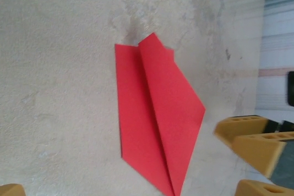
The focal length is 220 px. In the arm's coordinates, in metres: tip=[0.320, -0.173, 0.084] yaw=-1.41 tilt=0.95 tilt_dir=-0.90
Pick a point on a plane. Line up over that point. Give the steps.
Plane: pixel (159, 114)
Going straight down, the gripper lands at: (44, 162)
Gap right in the picture ≈ 0.113 m
Gap up in the picture ≈ 0.028 m
Picture right, in the arm's axes = (cos(yaw), sin(yaw)) = (cos(-1.41), sin(-1.41)) = (0.160, -0.987)
Picture up, in the arm's axes = (-sin(yaw), cos(yaw)) = (0.987, 0.160)
Move = gap right · picture right + gap up · picture up = 0.113 · (0.160, -0.987) + 0.028 · (0.987, 0.160) = (0.046, -0.107) m
Goal = tip + move = (0.320, -0.173) + (0.046, -0.107) = (0.366, -0.280) m
Length of the move = √(0.046² + (-0.107)²) = 0.116 m
Lined up already (within 0.02 m)? 0.116 ≥ 0.02, so no
